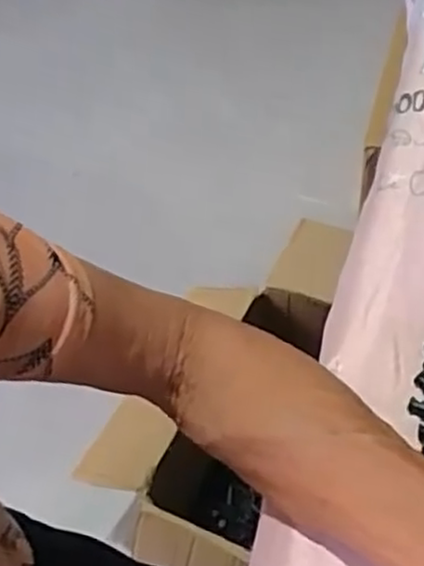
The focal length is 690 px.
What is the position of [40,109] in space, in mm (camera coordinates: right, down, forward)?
(-475, -483, 1933)

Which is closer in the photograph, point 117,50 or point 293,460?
point 293,460

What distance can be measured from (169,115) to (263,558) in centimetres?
156.9

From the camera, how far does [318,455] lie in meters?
0.34

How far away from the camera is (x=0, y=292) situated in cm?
31.0

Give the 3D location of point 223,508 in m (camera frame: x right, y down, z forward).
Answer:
(0.017, 0.273, 0.897)

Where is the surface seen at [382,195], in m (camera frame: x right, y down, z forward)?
(0.124, -0.064, 0.490)

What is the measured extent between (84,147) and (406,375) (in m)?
1.64

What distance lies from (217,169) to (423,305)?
1.42m

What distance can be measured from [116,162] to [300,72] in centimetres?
57.5

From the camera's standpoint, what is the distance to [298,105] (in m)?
1.64

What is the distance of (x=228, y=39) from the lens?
1697 mm

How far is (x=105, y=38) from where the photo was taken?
187.1 cm

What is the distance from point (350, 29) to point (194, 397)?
136.0 cm

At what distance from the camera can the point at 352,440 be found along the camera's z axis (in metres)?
0.33

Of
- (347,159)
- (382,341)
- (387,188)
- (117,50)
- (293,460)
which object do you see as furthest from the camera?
(117,50)

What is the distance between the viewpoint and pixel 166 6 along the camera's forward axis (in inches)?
68.14

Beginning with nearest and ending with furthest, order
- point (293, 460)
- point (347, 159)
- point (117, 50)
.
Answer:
1. point (293, 460)
2. point (347, 159)
3. point (117, 50)

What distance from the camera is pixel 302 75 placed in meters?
1.63

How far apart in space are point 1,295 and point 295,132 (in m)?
1.45

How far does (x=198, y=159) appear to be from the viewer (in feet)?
5.99

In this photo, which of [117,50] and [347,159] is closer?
[347,159]
